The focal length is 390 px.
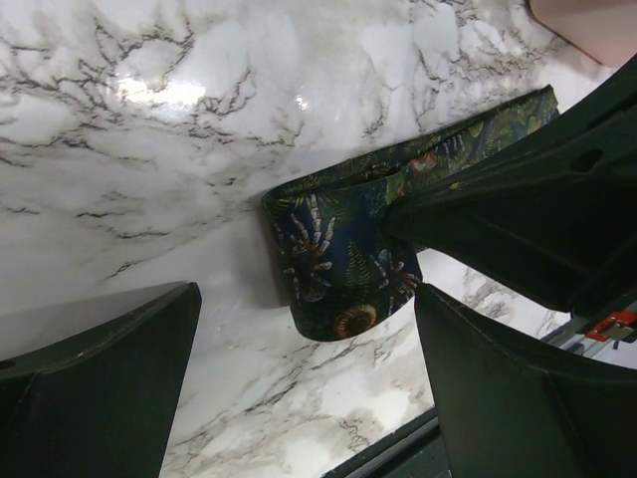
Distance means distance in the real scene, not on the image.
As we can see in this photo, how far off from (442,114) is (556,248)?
12.4 centimetres

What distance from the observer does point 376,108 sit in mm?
198

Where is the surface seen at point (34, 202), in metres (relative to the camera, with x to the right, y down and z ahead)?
(-0.086, -0.012, 0.115)

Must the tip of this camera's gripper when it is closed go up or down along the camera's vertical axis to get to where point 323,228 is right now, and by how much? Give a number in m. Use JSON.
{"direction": "up", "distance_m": 0.025}

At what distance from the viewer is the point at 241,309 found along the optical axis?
0.560 ft

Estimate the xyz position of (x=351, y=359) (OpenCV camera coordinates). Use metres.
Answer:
(0.018, 0.068, 0.228)

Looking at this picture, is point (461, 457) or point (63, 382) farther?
point (461, 457)

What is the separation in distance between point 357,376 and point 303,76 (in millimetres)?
169

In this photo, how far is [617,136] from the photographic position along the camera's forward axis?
0.11 metres

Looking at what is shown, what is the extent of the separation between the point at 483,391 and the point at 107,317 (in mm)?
121

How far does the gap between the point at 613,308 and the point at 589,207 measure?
0.116ft

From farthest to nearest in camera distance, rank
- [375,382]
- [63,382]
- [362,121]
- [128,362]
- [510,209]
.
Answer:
[375,382]
[362,121]
[510,209]
[128,362]
[63,382]

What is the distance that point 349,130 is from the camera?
7.46 inches

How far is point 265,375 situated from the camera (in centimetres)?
18.7

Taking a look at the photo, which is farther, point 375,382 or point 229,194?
point 375,382

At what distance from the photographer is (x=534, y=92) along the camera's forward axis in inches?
11.63

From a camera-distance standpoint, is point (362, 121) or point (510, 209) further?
point (362, 121)

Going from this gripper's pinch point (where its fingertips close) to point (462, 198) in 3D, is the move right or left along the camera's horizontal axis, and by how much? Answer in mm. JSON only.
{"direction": "right", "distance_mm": 60}

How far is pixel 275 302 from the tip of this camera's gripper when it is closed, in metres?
0.04

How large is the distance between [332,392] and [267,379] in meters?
0.05

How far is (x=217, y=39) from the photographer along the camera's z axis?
14.0 cm

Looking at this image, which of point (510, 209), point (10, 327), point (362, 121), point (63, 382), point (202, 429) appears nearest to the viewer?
point (63, 382)

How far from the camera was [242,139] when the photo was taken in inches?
6.07

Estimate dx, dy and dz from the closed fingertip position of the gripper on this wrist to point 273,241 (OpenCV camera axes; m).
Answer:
(-0.015, -0.020, 0.025)

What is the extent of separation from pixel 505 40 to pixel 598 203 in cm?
18.8

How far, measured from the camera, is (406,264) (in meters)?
0.18

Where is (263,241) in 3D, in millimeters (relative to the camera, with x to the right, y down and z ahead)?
(-25, -1, 171)
